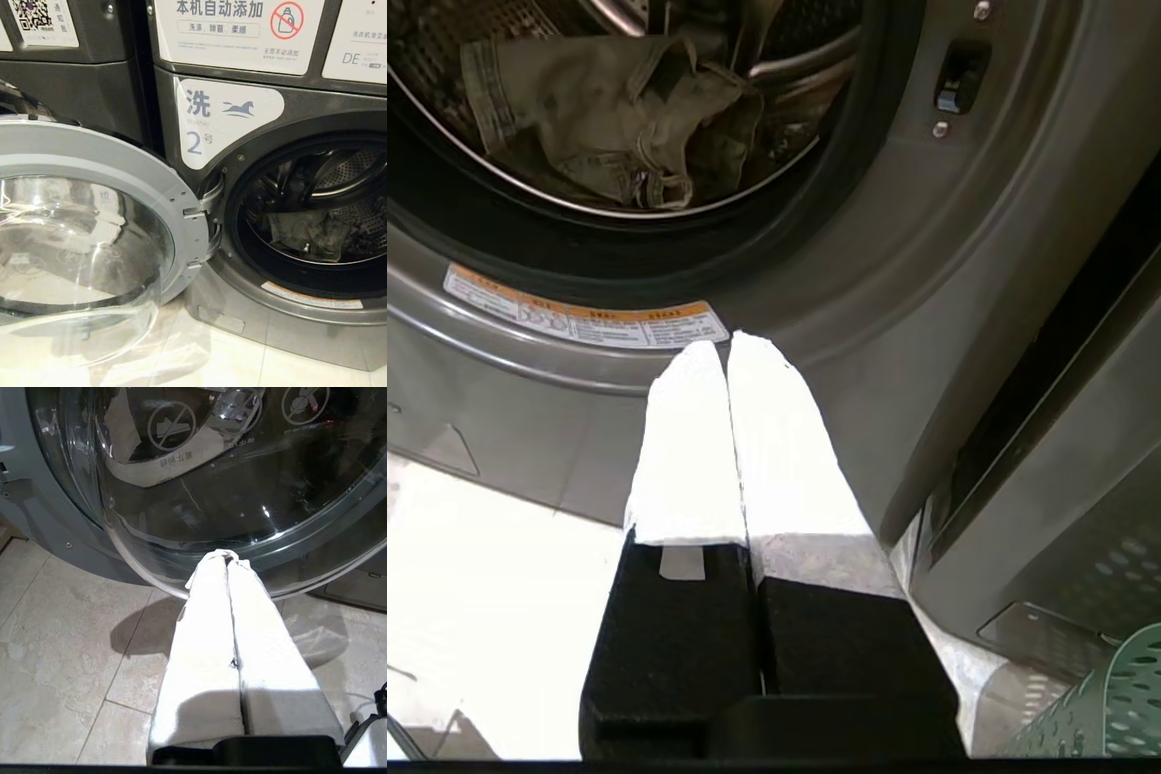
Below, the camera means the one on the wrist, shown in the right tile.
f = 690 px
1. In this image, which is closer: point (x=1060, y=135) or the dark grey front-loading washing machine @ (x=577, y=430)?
point (x=1060, y=135)
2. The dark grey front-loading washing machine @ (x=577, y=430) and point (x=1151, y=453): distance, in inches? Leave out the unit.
17.2
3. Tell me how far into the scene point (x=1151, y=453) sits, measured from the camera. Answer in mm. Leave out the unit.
465
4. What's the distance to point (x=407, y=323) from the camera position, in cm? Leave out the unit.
54.3
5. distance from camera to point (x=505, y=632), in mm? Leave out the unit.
705
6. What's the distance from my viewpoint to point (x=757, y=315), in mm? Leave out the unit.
502
